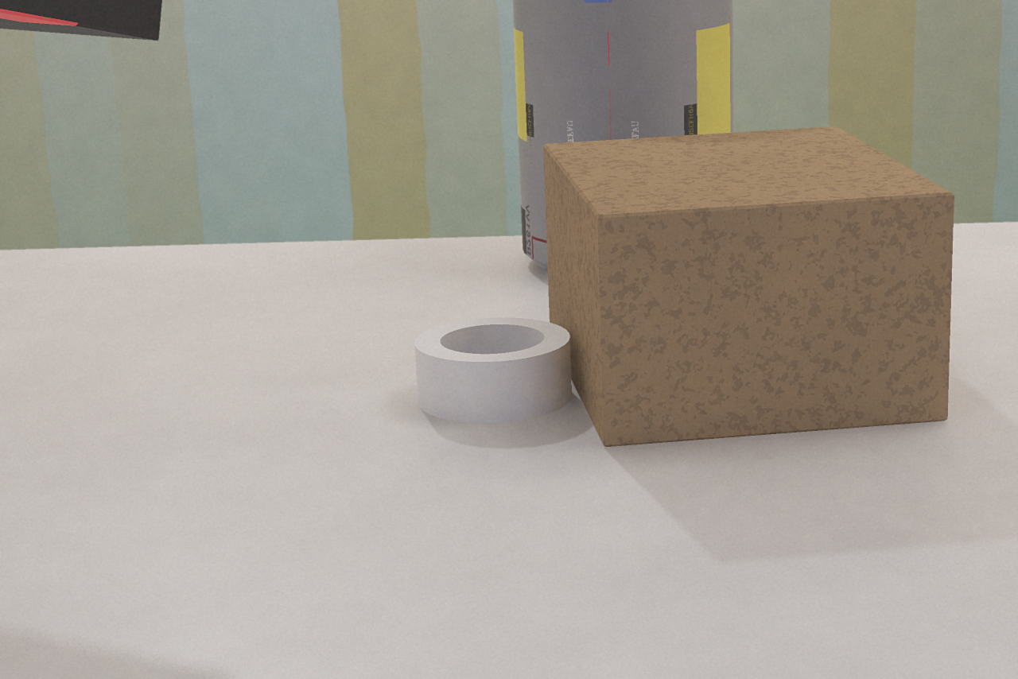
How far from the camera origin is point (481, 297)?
2.209ft

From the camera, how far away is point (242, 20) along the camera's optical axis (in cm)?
376.3

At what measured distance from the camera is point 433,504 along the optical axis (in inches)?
18.70

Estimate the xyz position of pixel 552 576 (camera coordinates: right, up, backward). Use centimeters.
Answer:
(1.0, -5.6, -42.8)

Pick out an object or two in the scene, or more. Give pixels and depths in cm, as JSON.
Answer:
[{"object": "box", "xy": [748, 284], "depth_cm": 50.2}]

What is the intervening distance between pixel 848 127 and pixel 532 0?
120.56 inches

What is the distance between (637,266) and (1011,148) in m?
3.273

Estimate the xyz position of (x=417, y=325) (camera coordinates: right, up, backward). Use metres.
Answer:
(-0.033, 0.005, -0.641)

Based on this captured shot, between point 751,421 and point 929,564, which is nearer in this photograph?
point 929,564

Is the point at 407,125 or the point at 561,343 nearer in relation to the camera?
the point at 561,343

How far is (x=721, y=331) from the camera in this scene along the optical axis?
19.89 inches

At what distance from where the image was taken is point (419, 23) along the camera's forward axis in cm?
371.0

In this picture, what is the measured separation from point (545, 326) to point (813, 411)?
0.305 ft

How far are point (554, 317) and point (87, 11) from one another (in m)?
0.198

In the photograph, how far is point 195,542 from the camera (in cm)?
45.6

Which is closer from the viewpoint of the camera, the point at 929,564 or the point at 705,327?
the point at 929,564

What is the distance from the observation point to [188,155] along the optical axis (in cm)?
386.6

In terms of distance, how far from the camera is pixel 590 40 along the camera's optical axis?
0.657m
